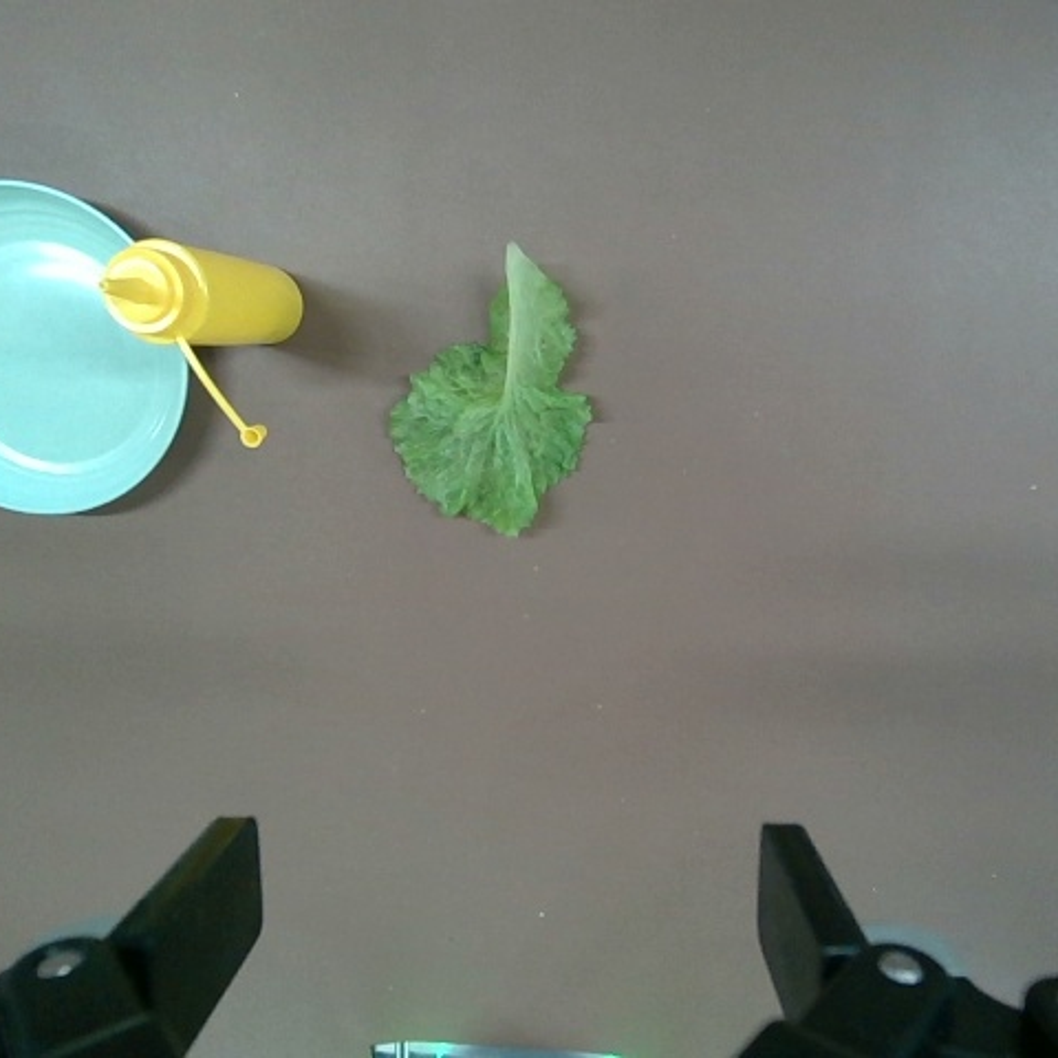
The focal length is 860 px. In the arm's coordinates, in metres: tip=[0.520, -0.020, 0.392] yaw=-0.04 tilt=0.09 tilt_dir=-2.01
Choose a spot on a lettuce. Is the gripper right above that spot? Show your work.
Lettuce: pixel (497, 413)
Where the gripper would land: (573, 502)
Error right in the image: about -0.046 m
Error up in the image: about 0.059 m
Image right, in the arm's axes = (cos(yaw), sin(yaw)) = (cos(-0.04), sin(-0.04)) = (0.999, -0.040)
Image up, in the arm's axes = (-sin(yaw), cos(yaw)) = (0.040, 0.999)
Move = error right * image right + error up * image up = -0.046 * (0.999, -0.040) + 0.059 * (0.040, 0.999) = (-0.044, 0.061) m
Target = tip + move = (0.520, -0.020) + (-0.044, 0.061) = (0.476, 0.041) m
Distance to move = sqrt((-0.044)^2 + 0.061^2) = 0.075 m
Lined up (within 0.02 m)? 0.075 >= 0.02, so no
